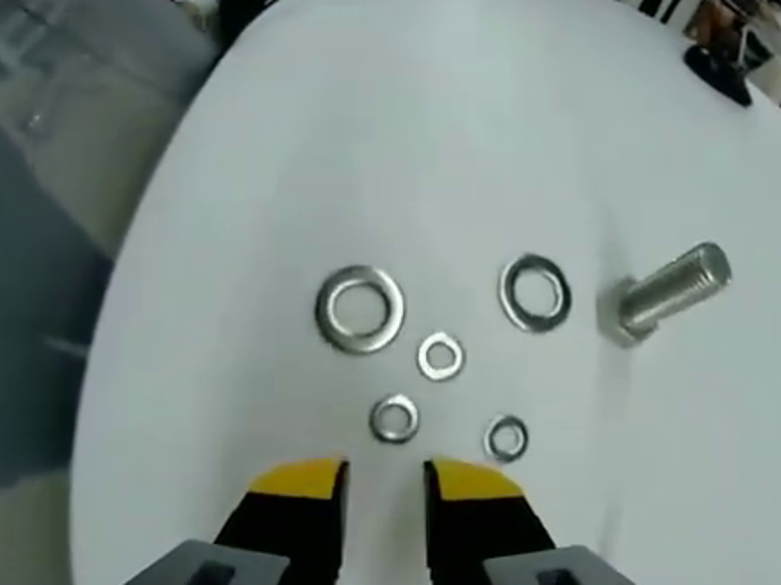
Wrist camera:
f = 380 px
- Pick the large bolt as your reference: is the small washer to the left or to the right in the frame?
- left
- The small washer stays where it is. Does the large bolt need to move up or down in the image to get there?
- down
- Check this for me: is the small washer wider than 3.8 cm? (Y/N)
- N
